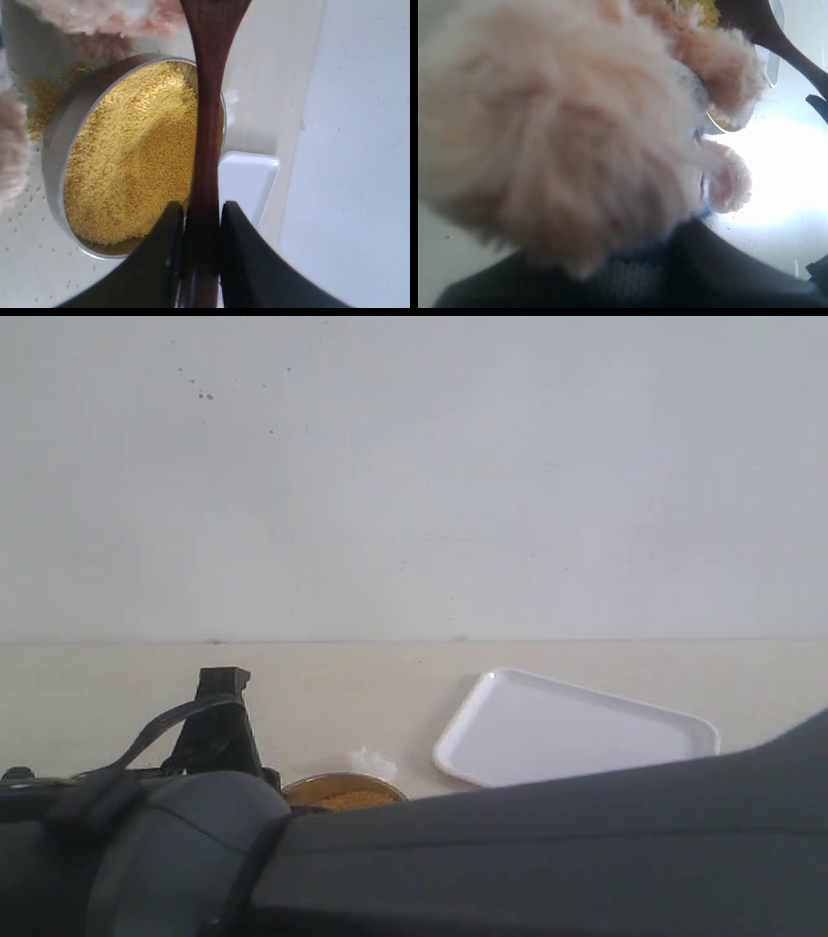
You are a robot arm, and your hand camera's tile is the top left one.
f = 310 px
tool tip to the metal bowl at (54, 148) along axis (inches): 2.1
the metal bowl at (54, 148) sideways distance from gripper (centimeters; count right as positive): -7.6
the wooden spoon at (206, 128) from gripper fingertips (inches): 1.6
